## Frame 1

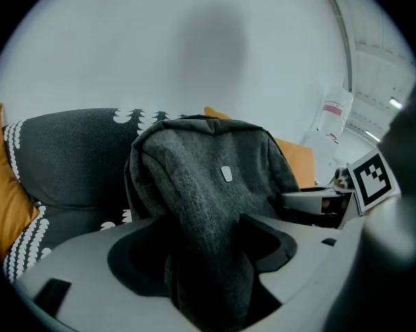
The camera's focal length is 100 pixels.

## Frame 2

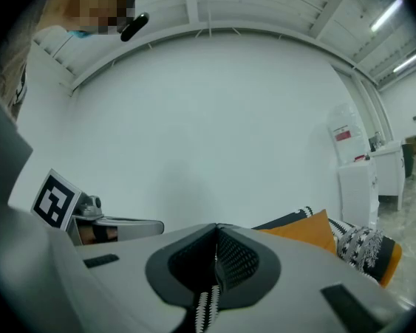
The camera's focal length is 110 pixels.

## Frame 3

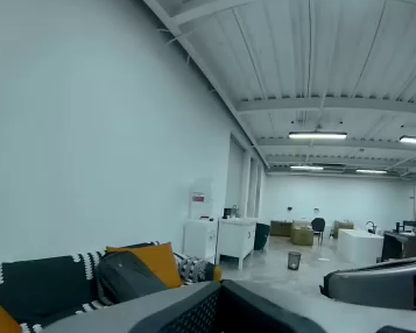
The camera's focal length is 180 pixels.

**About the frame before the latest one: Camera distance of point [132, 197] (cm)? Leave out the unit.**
72.0

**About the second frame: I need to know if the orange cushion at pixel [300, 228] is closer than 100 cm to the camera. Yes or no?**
Yes.

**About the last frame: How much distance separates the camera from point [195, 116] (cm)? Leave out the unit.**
229.3

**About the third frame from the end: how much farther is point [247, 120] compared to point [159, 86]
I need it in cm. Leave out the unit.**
18.3

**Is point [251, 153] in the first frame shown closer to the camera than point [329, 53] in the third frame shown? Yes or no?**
Yes.

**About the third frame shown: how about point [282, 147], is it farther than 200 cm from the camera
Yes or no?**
Yes.

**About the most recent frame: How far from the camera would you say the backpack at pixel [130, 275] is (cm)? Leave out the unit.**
85.7

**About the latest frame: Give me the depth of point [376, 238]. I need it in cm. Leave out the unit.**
241.1

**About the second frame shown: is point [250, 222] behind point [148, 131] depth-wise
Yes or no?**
No.

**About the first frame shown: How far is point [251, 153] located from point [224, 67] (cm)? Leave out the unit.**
32.3

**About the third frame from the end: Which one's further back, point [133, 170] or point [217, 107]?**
point [217, 107]

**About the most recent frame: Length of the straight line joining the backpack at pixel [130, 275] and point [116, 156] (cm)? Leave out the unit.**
84.2

